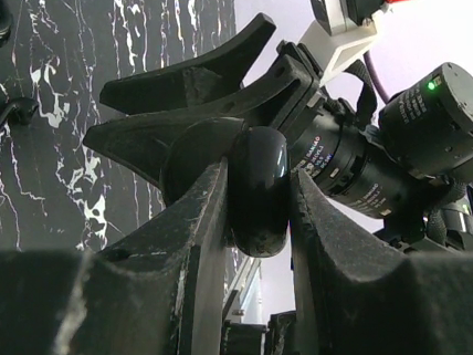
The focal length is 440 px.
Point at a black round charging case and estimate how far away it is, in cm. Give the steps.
Position in the image: (259, 171)
Opposite edges: (258, 126), (258, 257)
Apparent span = 257 - 126 = 131 px
Actual span ≈ 4.3 cm
Distance = focal length * actual span / apparent span = 440 * 4.3 / 131 = 14.4 cm
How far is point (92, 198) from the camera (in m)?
0.31
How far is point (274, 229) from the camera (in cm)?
13.5
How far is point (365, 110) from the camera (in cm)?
29.6
